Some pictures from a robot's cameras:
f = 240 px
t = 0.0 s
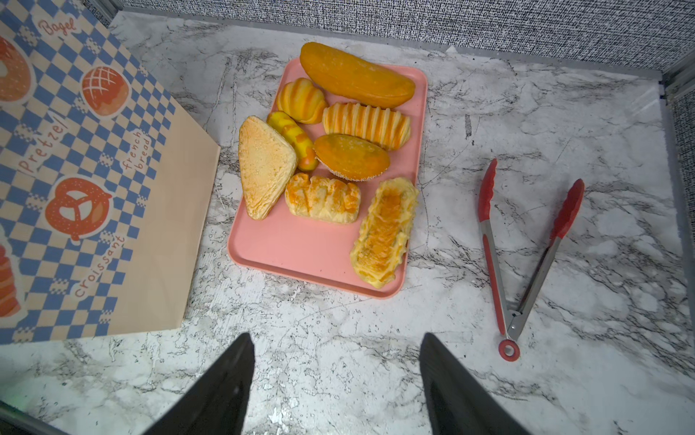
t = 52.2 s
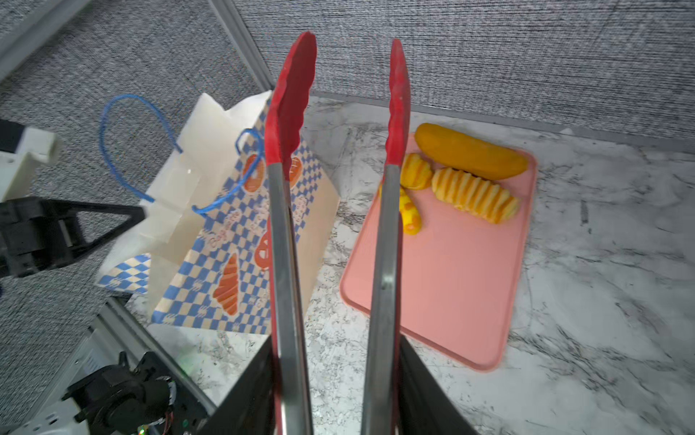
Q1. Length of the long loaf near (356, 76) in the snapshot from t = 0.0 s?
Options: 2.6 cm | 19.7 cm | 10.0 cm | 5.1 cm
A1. 19.7 cm

